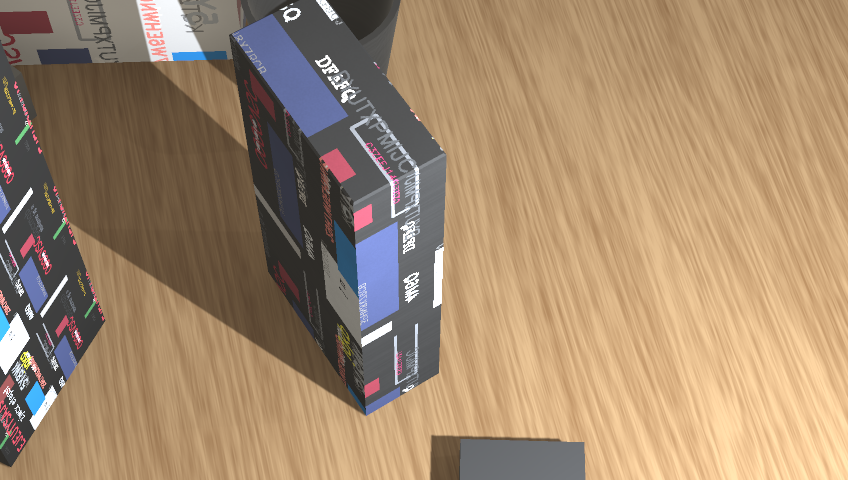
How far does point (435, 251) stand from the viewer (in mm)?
607

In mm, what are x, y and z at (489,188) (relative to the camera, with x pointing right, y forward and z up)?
(31, 757, 24)

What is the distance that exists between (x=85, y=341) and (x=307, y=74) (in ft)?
0.679

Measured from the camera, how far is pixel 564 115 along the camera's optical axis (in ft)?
2.552

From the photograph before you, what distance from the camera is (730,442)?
27.34 inches

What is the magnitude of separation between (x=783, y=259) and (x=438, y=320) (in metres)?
0.180

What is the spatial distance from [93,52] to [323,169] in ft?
0.894

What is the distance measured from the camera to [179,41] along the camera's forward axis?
77.7 cm

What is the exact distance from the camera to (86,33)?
76.9cm

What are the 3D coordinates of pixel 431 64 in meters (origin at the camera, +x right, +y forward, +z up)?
(0.004, 0.792, 0.087)

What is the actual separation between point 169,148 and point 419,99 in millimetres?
124

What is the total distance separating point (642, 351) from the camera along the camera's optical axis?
2.348 feet

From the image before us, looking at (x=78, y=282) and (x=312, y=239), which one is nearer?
(x=312, y=239)

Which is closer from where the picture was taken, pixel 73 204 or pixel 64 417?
pixel 64 417

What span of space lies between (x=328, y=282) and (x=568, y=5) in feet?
0.821

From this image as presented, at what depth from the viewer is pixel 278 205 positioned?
2.112 ft

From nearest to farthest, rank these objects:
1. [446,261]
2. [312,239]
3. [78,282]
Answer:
[312,239], [78,282], [446,261]

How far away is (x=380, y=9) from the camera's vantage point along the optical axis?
0.738 meters

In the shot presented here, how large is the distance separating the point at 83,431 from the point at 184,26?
203 mm

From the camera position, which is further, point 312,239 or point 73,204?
point 73,204

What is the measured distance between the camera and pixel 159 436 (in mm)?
694

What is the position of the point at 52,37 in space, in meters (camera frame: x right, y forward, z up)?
(-0.180, 0.771, 0.098)

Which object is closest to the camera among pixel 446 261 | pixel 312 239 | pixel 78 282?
pixel 312 239
